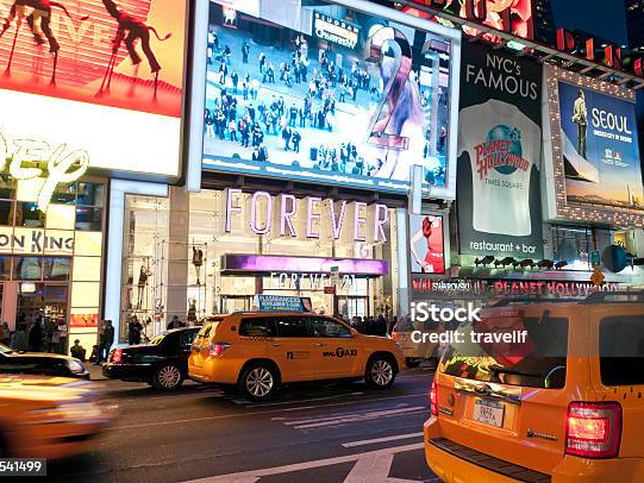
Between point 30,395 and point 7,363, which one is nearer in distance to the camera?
point 30,395

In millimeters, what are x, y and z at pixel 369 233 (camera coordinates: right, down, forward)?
(2584, -420, 29133)

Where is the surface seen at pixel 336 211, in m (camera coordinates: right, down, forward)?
(0.74, -1.56, 27.62)

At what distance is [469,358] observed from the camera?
4585 mm

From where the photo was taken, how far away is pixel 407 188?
95.6ft

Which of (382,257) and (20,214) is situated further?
(382,257)

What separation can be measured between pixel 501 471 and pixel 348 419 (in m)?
5.07

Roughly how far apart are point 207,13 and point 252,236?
10.3 m

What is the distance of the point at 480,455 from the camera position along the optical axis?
13.7ft

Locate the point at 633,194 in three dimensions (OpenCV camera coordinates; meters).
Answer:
(24.13, -3.64, 41.23)

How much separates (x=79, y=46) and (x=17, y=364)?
1605 cm

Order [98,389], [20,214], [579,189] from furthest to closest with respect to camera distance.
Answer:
[579,189] → [20,214] → [98,389]

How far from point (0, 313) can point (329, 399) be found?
15530 mm

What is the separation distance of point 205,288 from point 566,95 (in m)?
29.5

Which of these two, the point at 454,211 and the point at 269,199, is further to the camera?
the point at 454,211

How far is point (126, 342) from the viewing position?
72.3 feet

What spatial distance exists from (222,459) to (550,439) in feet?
13.9

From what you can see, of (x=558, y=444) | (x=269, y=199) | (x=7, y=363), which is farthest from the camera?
(x=269, y=199)

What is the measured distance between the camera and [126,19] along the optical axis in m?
22.0

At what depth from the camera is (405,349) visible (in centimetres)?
1676

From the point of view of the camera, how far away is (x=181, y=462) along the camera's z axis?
648 centimetres

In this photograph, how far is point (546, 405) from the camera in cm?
368

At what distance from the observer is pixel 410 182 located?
95.7 feet
